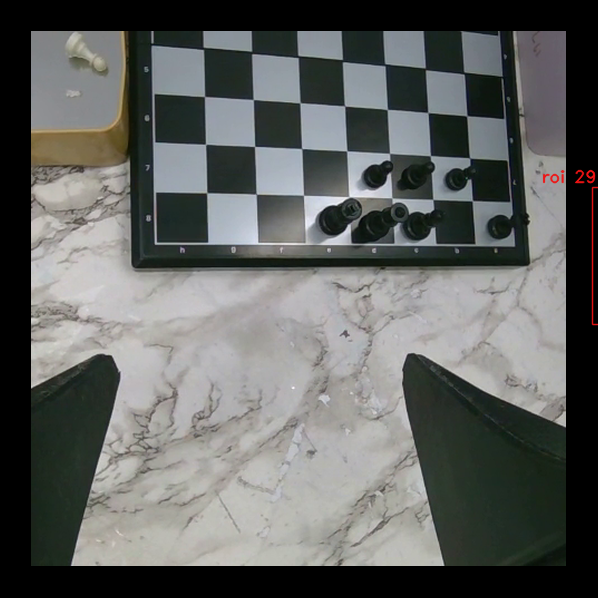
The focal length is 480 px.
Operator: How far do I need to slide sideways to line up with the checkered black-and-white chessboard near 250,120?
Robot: Maybe 1.2 cm to the left.
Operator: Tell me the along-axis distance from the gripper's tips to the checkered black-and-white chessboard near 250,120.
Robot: 21.2 cm more.
